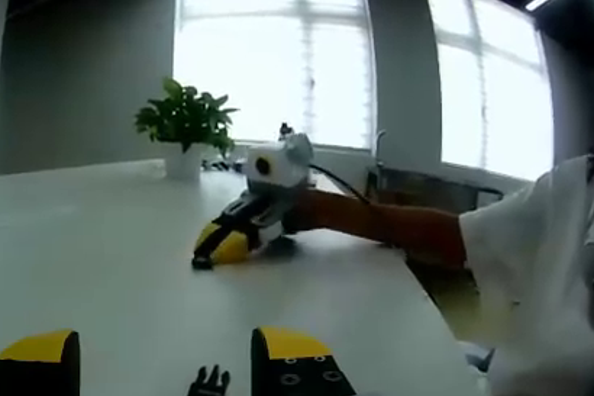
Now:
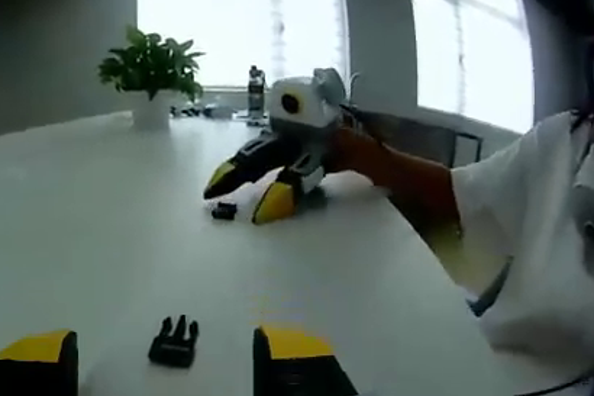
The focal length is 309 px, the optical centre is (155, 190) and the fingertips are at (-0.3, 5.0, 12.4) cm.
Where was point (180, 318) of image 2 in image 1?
[214, 367]
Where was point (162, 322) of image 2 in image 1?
[198, 371]
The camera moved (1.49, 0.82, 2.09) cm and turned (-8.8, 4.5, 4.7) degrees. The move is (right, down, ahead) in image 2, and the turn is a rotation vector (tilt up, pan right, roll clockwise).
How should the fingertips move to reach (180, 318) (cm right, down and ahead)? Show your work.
Same point in image 1: (214, 367)
Lens distortion: too large to triangulate
Depth by eye ~ 14.7 cm
Right of the camera ~ 1.2 cm
Down from the camera ~ 6.5 cm
Offset = (right, down, depth) - fingertips = (1.2, 6.5, 14.7) - (-0.3, 5.0, 12.4) = (1.5, 1.5, 2.3) cm
Would the fingertips close on that exact spot? no
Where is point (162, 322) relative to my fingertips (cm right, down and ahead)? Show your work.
Same point in image 1: (198, 371)
Lens distortion: too large to triangulate
Depth by eye ~ 14.6 cm
Right of the camera ~ 0.4 cm
Down from the camera ~ 6.7 cm
Offset = (right, down, depth) - fingertips = (0.4, 6.7, 14.6) - (-0.3, 5.0, 12.4) = (0.7, 1.7, 2.2) cm
Would the fingertips close on that exact spot? no
